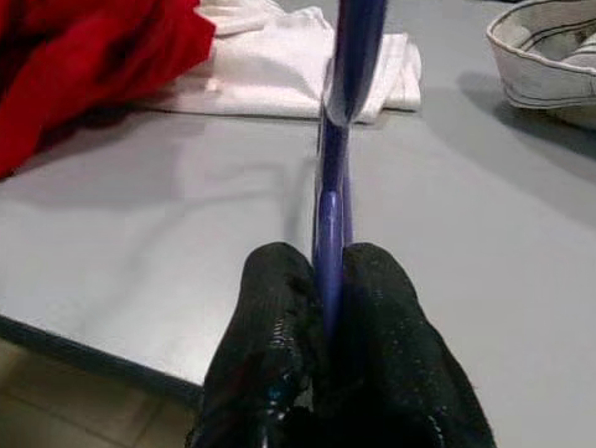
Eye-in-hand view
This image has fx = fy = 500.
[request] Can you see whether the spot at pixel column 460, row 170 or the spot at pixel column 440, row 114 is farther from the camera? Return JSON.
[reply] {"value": "spot at pixel column 440, row 114"}
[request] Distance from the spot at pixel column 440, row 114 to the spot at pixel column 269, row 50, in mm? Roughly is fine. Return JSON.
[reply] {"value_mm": 129}
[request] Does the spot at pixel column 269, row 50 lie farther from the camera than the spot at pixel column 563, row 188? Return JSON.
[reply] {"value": true}
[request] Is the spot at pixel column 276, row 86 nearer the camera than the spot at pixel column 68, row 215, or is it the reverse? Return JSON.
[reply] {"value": "spot at pixel column 68, row 215"}
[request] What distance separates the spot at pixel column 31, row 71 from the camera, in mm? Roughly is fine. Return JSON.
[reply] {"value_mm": 251}
